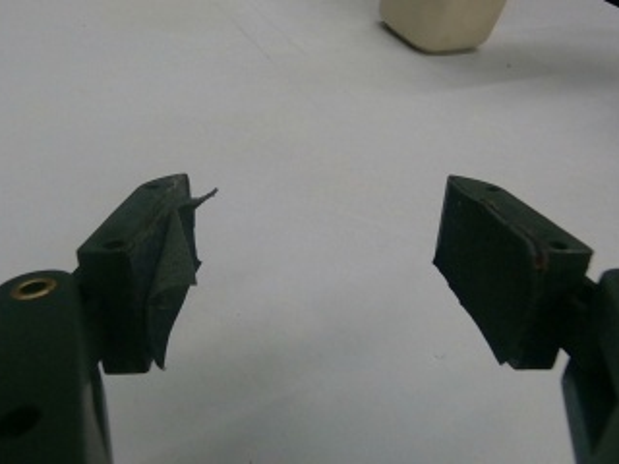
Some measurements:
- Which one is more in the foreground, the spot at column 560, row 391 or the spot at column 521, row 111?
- the spot at column 560, row 391
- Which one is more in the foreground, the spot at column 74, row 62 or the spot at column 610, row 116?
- the spot at column 74, row 62
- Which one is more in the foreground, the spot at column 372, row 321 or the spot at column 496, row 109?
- the spot at column 372, row 321
